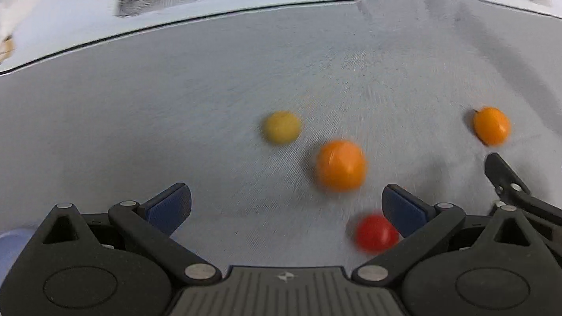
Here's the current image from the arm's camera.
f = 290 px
Who's closer to the camera, the small orange fruit near <491, 125> or the larger orange fruit near <340, 165>?
larger orange fruit

The yellow fruit near <281, 128> — how wide is it in reality, in cm? Just the number.
3.1

Between the yellow fruit near <281, 128> and the red tomato, what's closest to the camera?
red tomato

